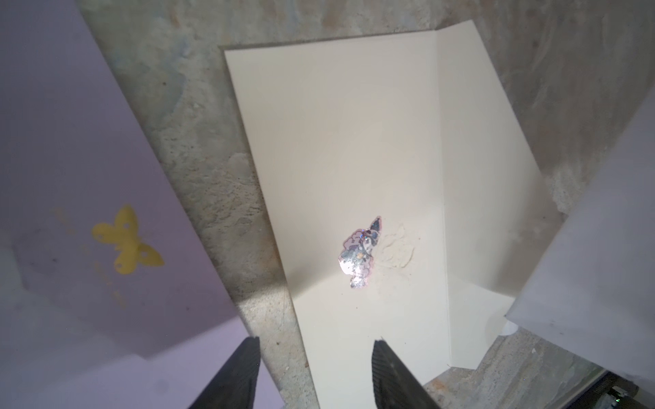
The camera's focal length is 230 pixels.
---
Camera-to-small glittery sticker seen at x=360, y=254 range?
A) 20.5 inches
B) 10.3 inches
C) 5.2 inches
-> C
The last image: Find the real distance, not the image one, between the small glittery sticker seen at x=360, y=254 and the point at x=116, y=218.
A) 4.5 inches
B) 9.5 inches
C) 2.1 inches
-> A
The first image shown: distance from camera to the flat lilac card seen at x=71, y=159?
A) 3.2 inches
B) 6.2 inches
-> A
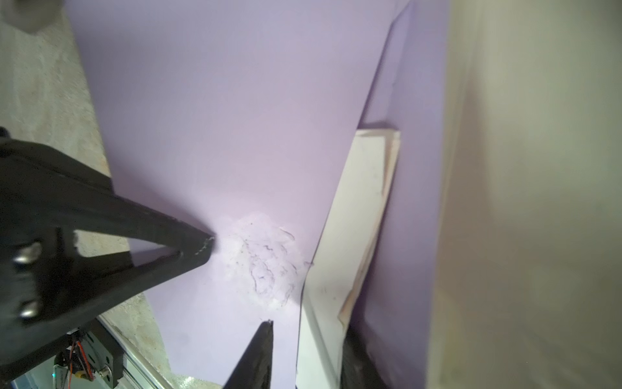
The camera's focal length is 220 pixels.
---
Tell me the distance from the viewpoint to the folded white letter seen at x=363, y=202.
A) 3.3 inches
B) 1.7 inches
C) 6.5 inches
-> A
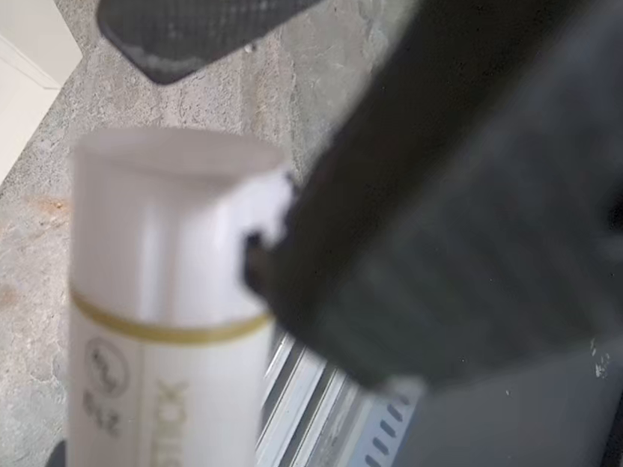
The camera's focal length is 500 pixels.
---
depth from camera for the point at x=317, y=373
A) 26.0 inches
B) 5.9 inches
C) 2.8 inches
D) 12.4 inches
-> D
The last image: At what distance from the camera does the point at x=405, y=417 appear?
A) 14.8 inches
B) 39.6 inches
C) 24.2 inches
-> A
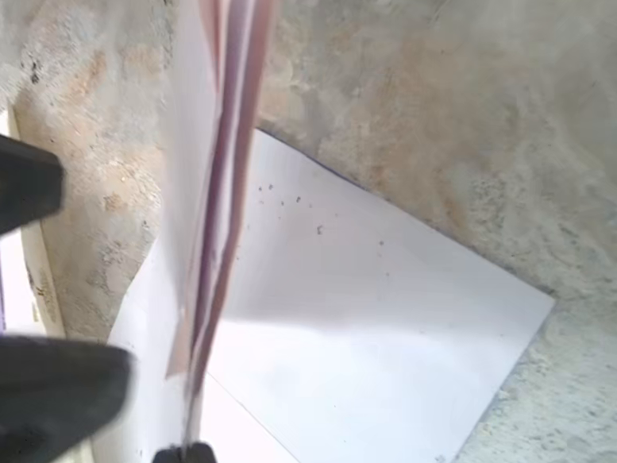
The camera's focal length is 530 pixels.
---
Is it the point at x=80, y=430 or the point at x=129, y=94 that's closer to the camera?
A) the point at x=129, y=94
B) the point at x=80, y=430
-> B
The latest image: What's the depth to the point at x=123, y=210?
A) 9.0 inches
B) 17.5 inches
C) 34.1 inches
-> A
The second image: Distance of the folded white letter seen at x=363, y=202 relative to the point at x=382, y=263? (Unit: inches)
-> 1.0 inches
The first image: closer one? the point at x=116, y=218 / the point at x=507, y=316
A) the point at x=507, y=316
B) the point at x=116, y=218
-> B
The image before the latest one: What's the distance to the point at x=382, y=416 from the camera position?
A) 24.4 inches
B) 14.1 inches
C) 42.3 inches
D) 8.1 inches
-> B
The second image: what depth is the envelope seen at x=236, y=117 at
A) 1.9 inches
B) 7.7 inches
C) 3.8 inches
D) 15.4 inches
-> C
